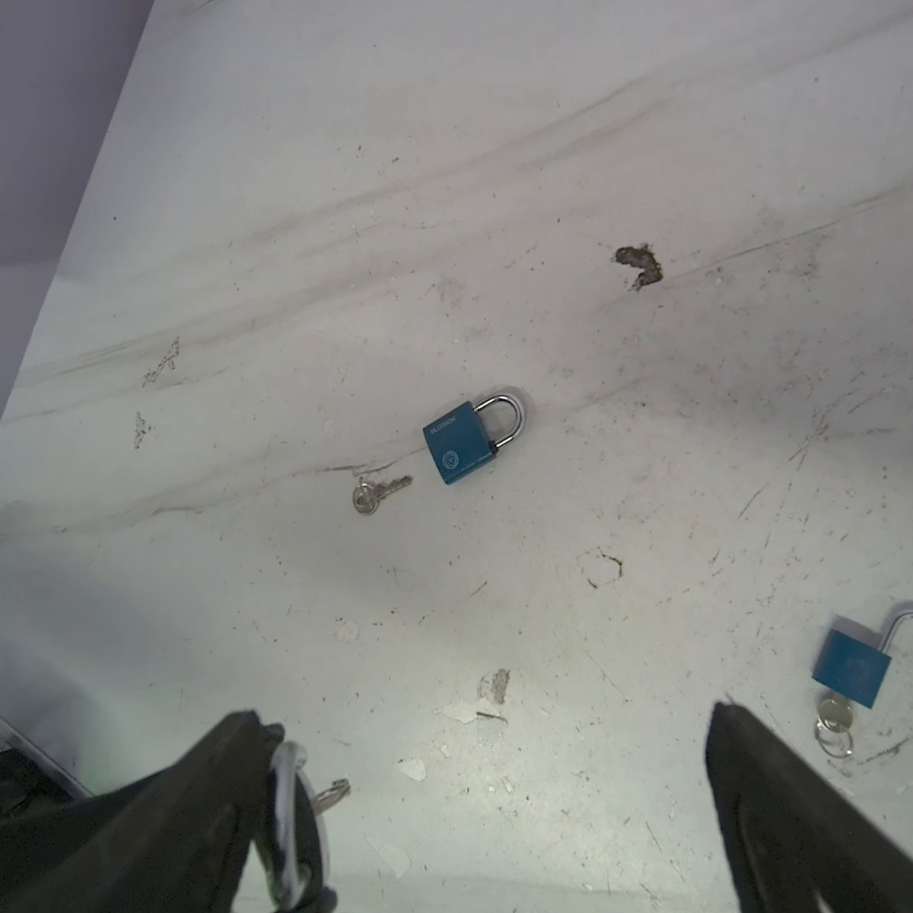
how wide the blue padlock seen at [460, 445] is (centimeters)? 3.6 cm
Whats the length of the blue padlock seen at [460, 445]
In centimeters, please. 6.2 cm
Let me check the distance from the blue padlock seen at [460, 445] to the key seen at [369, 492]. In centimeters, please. 7.4 cm
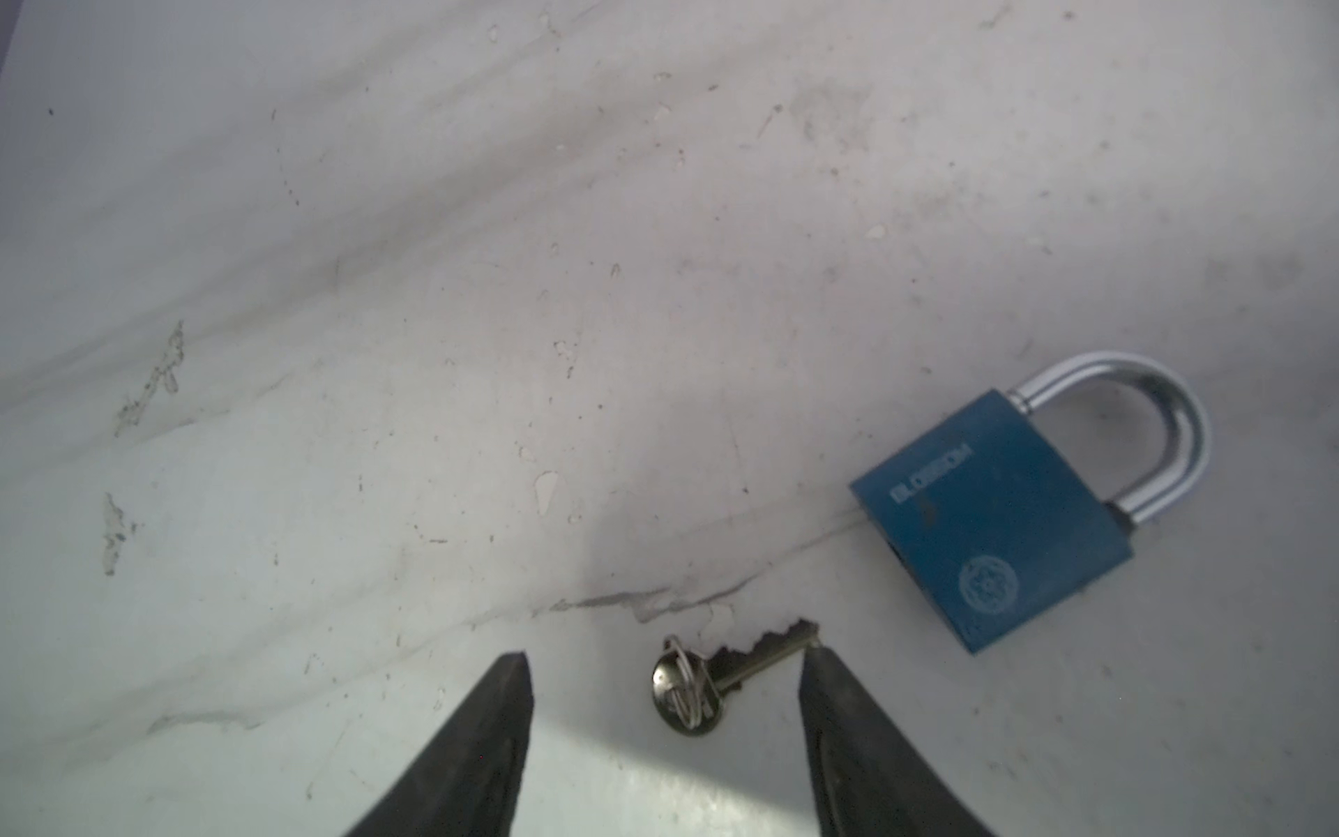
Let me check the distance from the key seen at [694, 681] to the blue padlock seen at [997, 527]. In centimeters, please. 7.3 cm
